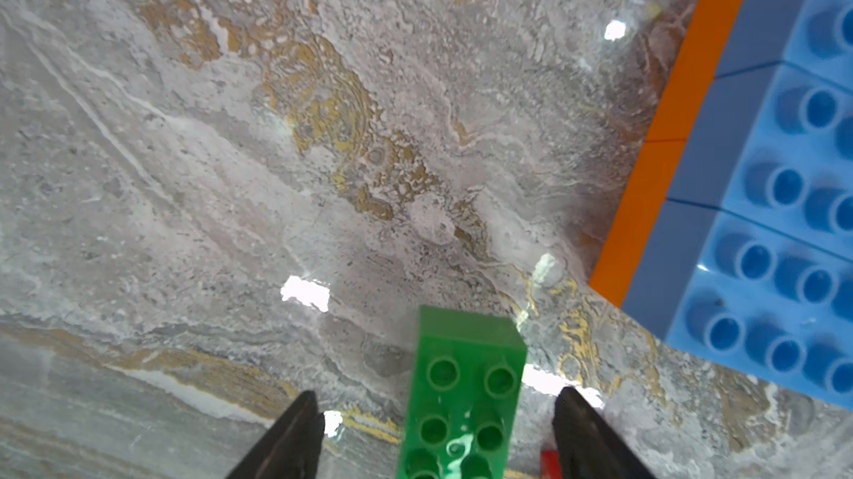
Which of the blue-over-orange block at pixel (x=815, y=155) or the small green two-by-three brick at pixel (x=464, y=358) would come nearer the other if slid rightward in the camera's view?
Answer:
The small green two-by-three brick
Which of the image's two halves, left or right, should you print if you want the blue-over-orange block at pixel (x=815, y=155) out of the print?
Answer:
Left
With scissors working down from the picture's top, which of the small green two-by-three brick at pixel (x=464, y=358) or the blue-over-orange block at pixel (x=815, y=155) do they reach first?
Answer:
The blue-over-orange block
